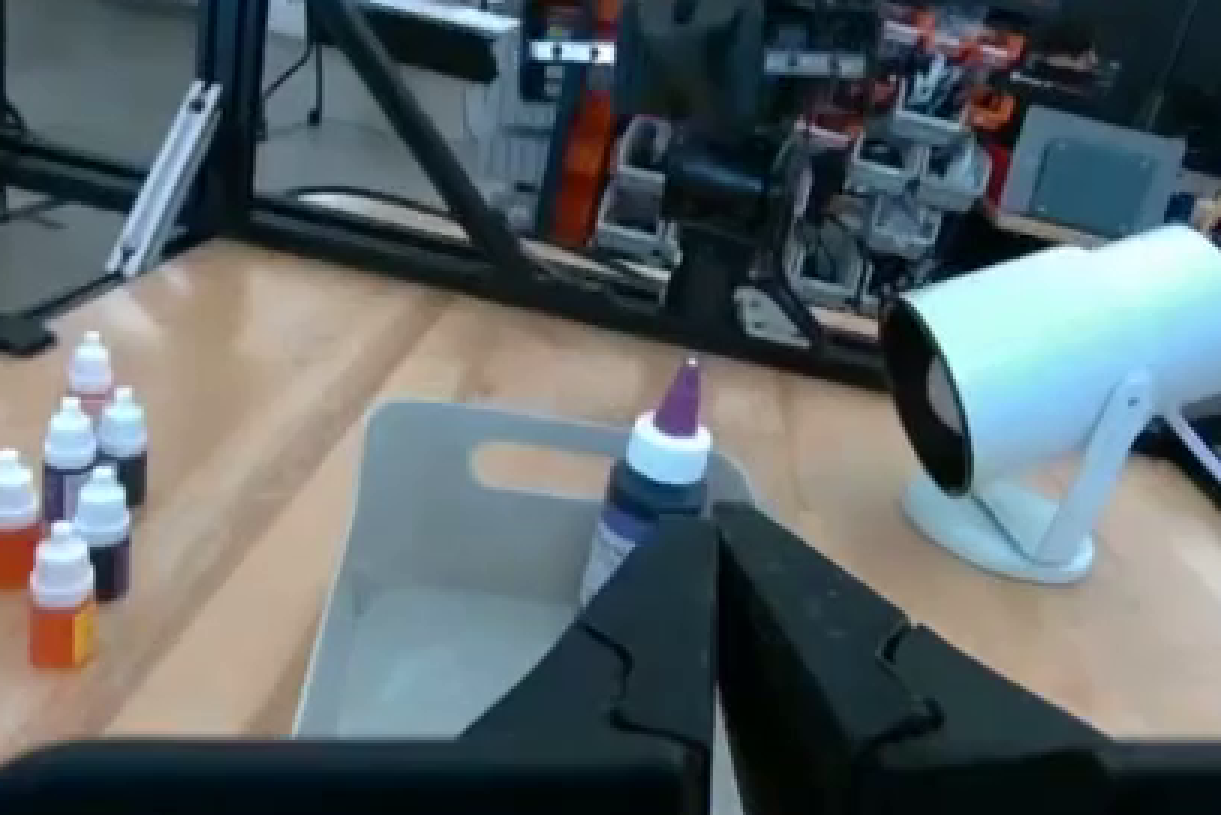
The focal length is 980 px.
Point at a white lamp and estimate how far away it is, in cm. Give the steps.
Pixel: (1063, 347)
Opposite edges: (1048, 252), (1098, 515)
Size in the image = √((1098 - 1048)² + (515 - 252)²) = 268 px
Real size ≈ 12.9 cm
Distance = focal length × real size / size in the image = 980 × 12.9 / 268 = 47.2 cm
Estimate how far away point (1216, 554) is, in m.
0.57
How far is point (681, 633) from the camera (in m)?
0.07
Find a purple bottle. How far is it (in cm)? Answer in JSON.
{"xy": [654, 491], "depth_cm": 32.7}
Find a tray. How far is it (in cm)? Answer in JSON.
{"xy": [461, 566], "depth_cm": 37.3}
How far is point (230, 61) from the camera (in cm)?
65.5
